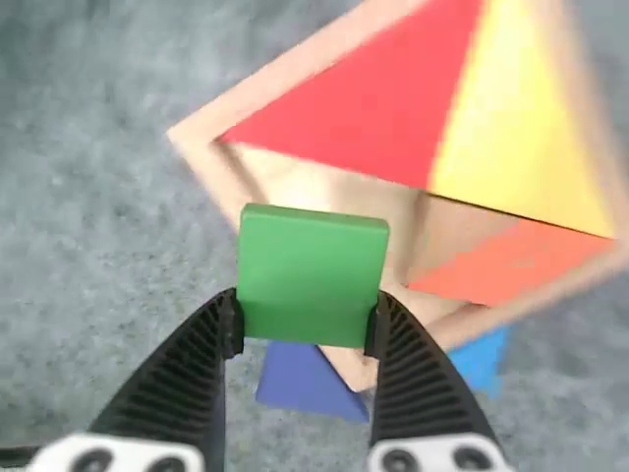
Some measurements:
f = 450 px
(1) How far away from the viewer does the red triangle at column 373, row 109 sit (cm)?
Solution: 14.3
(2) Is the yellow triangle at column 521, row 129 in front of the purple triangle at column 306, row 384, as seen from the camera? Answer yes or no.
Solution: yes
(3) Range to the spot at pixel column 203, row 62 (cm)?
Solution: 14.4
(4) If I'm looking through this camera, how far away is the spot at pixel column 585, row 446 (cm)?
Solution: 21.5
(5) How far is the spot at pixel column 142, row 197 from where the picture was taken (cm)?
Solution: 16.0
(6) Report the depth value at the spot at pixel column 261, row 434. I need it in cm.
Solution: 19.9
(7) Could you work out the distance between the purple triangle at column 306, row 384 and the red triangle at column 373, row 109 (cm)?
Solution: 11.1
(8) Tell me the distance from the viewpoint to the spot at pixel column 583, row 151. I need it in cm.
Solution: 15.5
